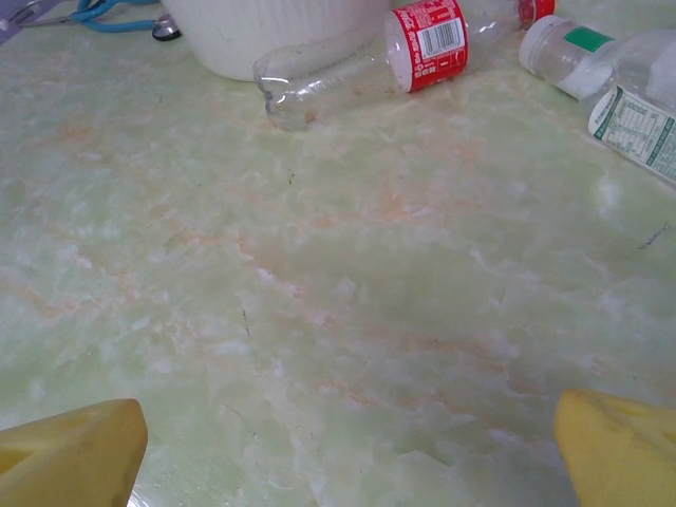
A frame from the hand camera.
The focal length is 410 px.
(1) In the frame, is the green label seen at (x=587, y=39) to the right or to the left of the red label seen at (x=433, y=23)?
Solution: right
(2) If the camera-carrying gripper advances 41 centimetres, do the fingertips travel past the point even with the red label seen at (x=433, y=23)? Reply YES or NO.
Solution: YES
